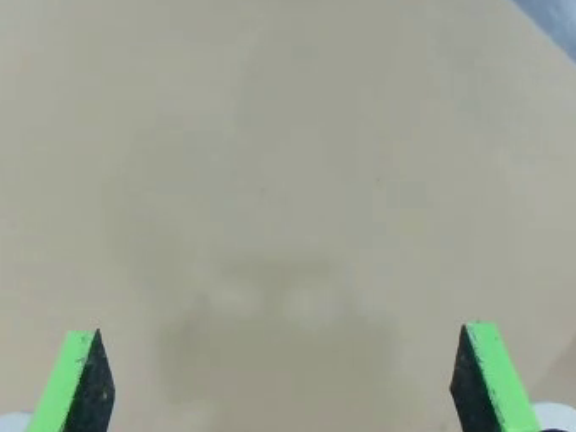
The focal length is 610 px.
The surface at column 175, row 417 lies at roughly 431 mm from the camera.
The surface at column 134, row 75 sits 469 mm from the camera.
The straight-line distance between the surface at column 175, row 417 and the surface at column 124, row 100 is 245 mm.
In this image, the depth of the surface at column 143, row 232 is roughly 451 mm.
